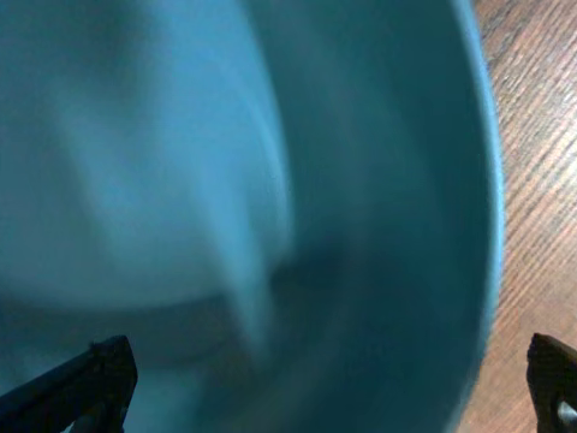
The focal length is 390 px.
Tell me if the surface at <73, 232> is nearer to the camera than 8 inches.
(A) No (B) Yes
B
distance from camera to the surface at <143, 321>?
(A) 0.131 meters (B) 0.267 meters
A
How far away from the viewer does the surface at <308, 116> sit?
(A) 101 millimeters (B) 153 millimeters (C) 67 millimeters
A
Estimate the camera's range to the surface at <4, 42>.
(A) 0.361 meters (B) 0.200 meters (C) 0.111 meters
C
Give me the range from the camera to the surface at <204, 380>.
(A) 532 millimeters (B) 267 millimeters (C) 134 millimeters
C
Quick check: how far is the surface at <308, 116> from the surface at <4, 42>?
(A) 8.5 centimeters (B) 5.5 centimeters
A
